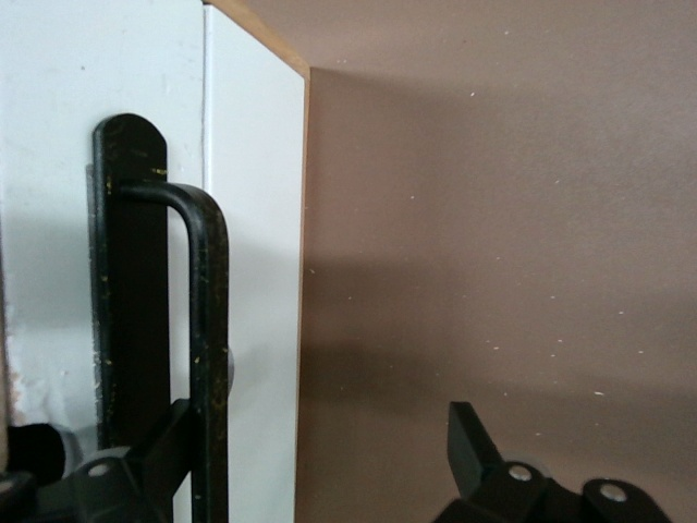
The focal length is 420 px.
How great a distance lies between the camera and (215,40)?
6.84 inches

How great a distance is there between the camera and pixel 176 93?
0.156 meters

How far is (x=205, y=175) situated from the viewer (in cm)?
17.7

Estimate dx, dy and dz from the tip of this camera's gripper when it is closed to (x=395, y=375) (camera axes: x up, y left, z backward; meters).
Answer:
(-0.010, -0.039, -0.114)

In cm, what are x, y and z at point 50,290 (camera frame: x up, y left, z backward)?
(-0.7, 8.4, -11.7)

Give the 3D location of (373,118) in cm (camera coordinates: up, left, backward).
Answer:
(9.4, -1.3, -26.7)

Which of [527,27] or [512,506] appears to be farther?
[527,27]

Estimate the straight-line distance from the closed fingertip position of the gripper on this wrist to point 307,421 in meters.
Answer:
0.147

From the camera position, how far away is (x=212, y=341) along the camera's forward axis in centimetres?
12.8

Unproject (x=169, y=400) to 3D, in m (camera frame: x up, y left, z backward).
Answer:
(-0.051, 0.069, -0.159)

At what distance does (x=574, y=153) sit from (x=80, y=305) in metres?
0.245

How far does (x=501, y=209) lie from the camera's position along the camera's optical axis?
0.818 feet

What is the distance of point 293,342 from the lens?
0.899ft

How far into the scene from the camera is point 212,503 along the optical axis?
5.29 inches

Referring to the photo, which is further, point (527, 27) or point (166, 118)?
point (527, 27)

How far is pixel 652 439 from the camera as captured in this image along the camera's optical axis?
0.237 metres

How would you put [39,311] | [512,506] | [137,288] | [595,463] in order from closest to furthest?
1. [512,506]
2. [39,311]
3. [137,288]
4. [595,463]

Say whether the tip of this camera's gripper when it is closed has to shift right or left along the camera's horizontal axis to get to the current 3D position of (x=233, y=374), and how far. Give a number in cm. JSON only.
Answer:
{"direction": "left", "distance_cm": 4.8}

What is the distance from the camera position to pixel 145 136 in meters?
0.140

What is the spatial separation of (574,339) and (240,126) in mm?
217

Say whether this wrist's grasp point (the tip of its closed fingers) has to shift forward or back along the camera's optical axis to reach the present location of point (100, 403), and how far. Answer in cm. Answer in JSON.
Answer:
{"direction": "back", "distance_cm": 2.9}

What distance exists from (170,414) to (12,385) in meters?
0.043

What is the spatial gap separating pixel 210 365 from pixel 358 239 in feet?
0.537

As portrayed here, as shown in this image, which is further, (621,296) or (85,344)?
(621,296)

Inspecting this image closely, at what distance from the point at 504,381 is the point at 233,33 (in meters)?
0.238

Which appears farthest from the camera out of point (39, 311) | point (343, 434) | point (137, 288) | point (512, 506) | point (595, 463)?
point (343, 434)

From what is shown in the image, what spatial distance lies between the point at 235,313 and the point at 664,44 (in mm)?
260
